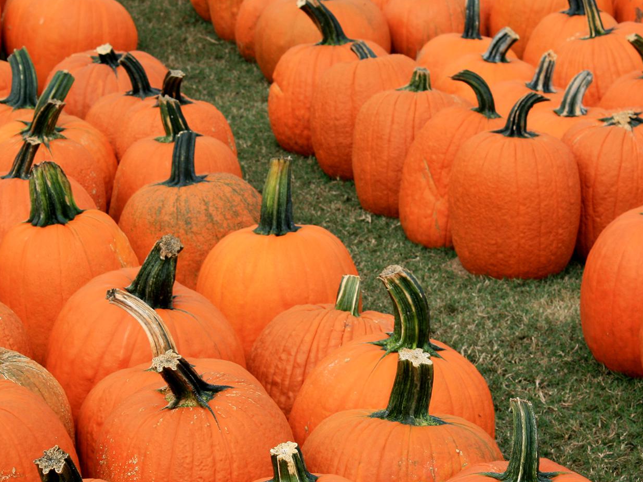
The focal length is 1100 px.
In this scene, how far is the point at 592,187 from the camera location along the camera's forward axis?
5.41 metres

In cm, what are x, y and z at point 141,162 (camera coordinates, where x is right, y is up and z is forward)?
(-89, 39, 552)

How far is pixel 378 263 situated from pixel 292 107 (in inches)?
65.0

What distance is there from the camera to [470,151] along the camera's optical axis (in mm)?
5362

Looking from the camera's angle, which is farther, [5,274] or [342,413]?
[5,274]

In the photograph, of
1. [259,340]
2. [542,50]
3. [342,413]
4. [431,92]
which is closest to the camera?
[342,413]

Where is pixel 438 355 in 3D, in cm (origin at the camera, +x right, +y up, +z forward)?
(39, -38, 364)

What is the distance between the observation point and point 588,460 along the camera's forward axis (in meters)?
4.10

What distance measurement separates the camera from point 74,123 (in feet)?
19.3

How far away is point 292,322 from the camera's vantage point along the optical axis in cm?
400

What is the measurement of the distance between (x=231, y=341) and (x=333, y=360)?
1.59 feet

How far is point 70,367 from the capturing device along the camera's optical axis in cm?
392

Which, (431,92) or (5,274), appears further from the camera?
(431,92)

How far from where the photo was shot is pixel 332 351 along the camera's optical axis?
3.80 meters

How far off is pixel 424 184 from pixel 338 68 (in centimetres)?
116

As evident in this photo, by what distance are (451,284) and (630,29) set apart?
221 centimetres

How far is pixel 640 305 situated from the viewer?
4.53 m

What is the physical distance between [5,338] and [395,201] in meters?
2.90

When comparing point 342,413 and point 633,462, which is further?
point 633,462

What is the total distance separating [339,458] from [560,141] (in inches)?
107

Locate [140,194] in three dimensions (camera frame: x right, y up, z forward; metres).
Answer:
(-0.83, 0.21, 5.08)

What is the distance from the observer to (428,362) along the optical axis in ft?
10.1

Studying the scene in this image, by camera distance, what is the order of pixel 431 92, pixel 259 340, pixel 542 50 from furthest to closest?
pixel 542 50 → pixel 431 92 → pixel 259 340
